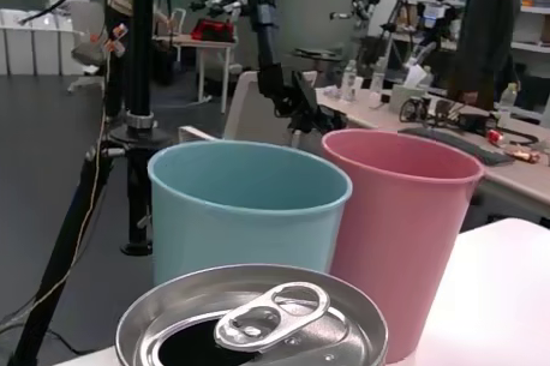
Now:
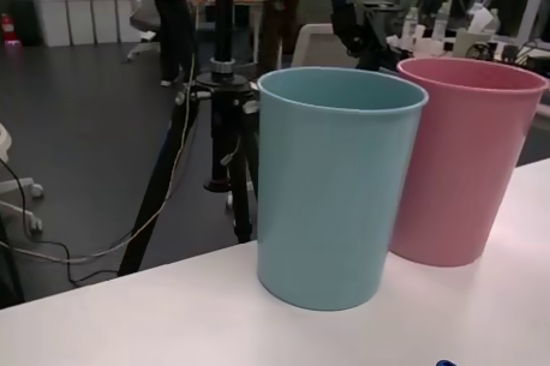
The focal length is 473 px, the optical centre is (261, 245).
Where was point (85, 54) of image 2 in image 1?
[24, 85]
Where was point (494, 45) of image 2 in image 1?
[428, 100]
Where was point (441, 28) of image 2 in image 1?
[378, 80]
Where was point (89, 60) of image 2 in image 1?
[26, 91]
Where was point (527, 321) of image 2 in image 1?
out of view
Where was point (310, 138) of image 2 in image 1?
[206, 240]
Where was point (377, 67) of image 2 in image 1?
[307, 130]
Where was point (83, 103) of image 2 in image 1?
[15, 136]
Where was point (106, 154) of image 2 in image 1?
[35, 191]
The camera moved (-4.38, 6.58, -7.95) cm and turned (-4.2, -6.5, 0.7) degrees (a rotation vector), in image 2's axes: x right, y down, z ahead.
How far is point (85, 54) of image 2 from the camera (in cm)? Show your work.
In image 1: (24, 85)
Lens distortion: small
With the camera's turn undone = (24, 85) rotated by (4.2, 6.5, -0.7) degrees = (80, 57)
Disparity in x = 80 - 85 = -5 px, too small to triangulate
Estimated depth: about 560.6 cm
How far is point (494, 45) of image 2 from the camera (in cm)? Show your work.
In image 1: (428, 100)
Lens distortion: small
With the camera's turn undone = (428, 100) rotated by (4.2, 6.5, -0.7) degrees = (494, 50)
Disparity in y = 50 - 45 = 5 px, too small to triangulate
Estimated depth: about 216.7 cm
